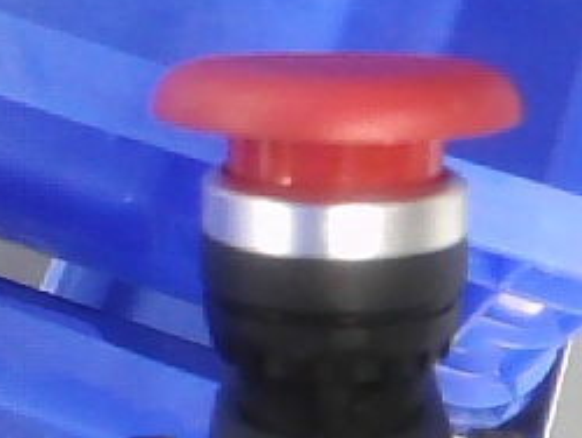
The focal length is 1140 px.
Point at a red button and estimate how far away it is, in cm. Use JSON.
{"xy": [320, 126], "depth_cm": 10.7}
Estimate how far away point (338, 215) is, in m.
0.110
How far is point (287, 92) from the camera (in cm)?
10.7
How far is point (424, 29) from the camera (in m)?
0.405
